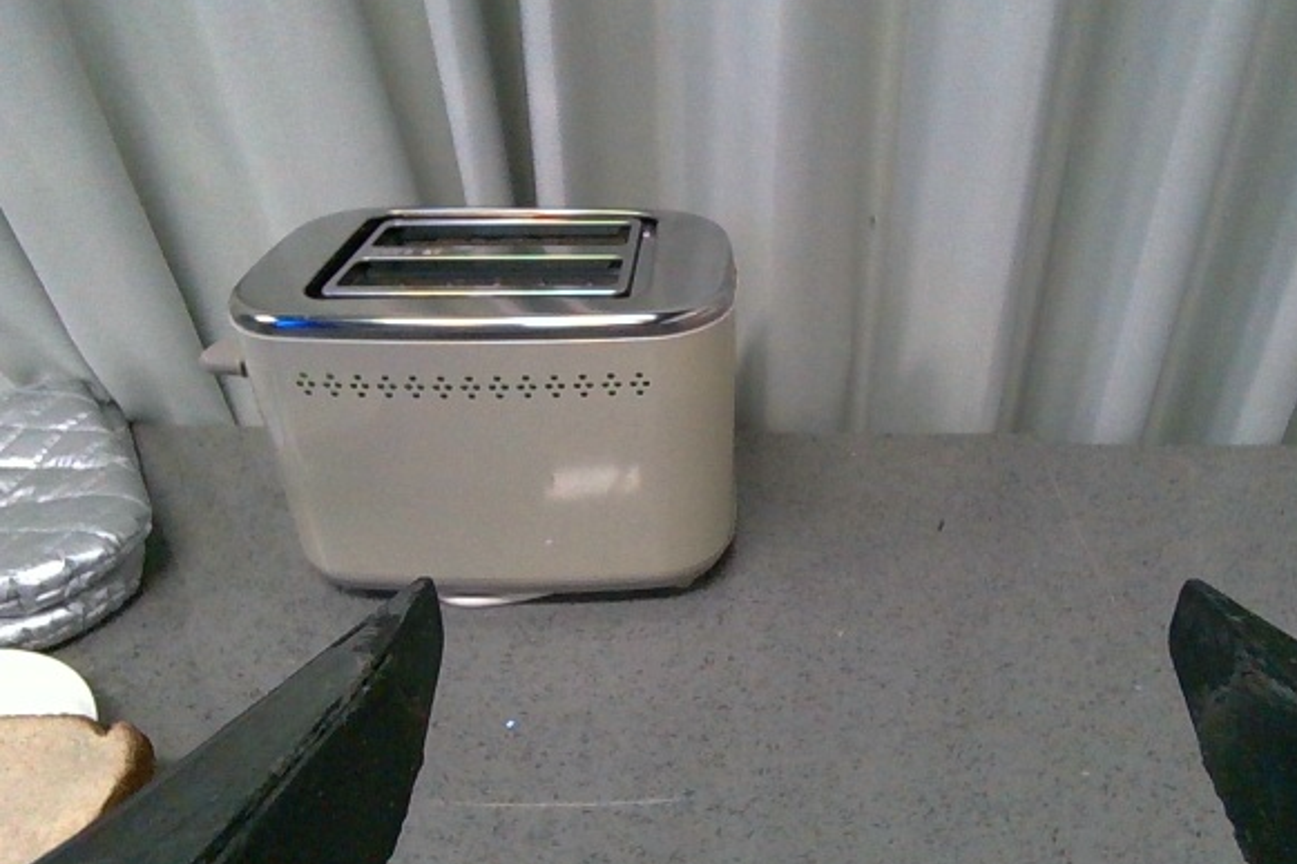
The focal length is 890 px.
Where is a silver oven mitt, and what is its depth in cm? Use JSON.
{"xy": [72, 483], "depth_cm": 53.7}
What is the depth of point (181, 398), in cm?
65.7
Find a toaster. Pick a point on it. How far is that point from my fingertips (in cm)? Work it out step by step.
Where the fingertips would meet: pixel (785, 603), depth ≈ 10.0 cm
Toaster: pixel (494, 391), depth ≈ 42.1 cm
Forward = object depth - fingertip depth = 42.1 - 10.0 = 32.1 cm
Right of the fingertips ≈ -11.2 cm
Down from the fingertips ≈ -2.8 cm
Straight-line distance = sqrt(forward^2 + right^2 + down^2) = sqrt(32.1^2 + (-11.2)^2 + (-2.8)^2) = 34.1 cm
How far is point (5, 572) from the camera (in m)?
0.46
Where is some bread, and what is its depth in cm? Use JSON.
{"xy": [68, 771], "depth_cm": 37.7}
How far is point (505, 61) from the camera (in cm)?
56.9
